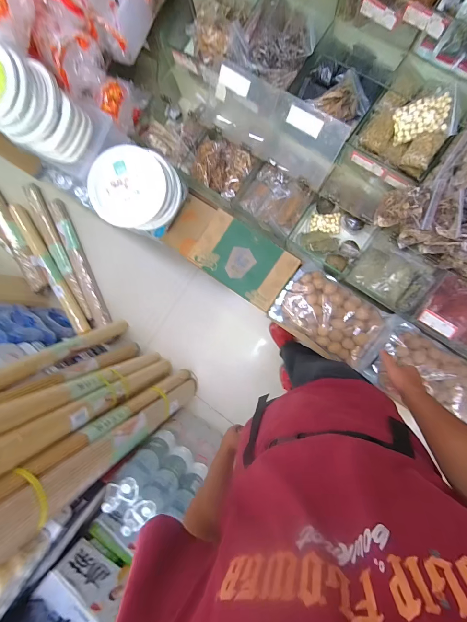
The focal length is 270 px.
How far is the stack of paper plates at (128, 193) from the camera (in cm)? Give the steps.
Opposite edges: (86, 189), (182, 189)
Real span ≈ 28.9 cm
Span in pixels = 182 − 86 = 96 px
Depth = focal length × real span ÷ span in pixels = 270 × 28.9 ÷ 96 = 81.3 cm
